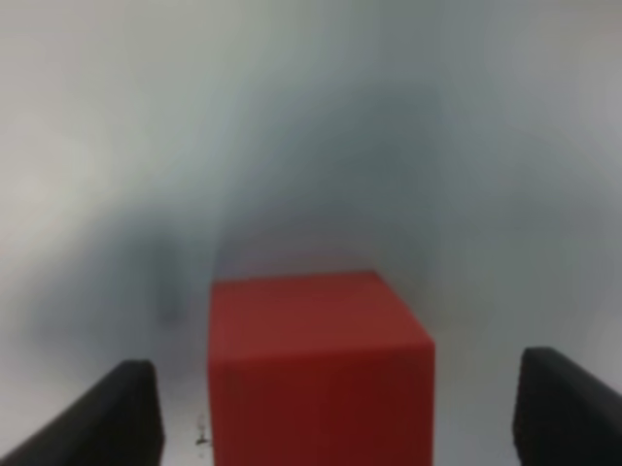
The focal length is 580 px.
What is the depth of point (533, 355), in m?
0.11
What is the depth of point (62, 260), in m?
0.13
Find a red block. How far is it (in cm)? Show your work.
Location: (323, 359)
Edges: (209, 369), (433, 369)
Span in pixels = 433 - 209 = 224 px
Physical span ≈ 3.6 cm
Depth = focal length × physical span / span in pixels = 580 × 3.6 / 224 = 9.3 cm
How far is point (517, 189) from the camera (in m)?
0.14
